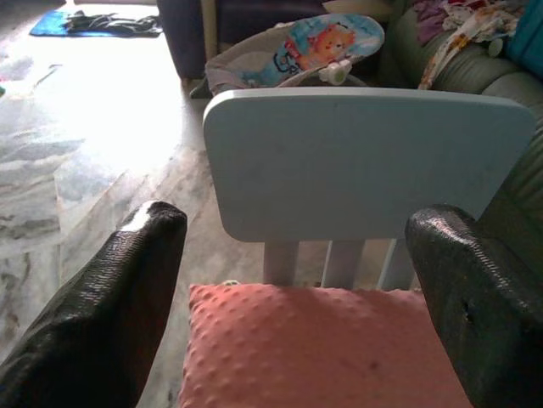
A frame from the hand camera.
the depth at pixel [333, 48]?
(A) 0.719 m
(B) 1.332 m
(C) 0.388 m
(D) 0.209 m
B
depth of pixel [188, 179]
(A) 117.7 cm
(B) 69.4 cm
A
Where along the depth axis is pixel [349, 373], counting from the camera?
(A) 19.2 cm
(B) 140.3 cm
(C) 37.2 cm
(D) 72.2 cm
C
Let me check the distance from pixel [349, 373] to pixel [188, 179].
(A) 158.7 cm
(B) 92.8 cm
B
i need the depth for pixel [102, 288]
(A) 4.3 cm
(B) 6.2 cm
B
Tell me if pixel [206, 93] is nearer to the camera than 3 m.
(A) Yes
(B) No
A
